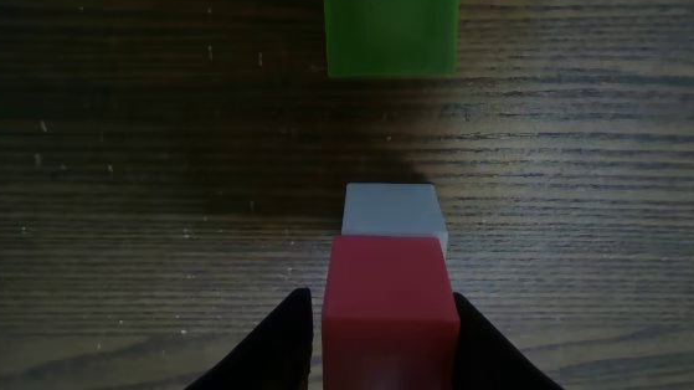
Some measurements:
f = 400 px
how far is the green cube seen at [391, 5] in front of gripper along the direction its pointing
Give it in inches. about 0.4 inches
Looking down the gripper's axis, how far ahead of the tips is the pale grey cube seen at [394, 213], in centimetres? about 1.9 centimetres
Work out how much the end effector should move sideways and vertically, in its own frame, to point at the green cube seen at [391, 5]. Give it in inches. 0.1 inches to the right / 2.7 inches up
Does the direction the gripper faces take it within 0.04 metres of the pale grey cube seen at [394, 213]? yes
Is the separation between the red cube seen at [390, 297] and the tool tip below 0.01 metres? no
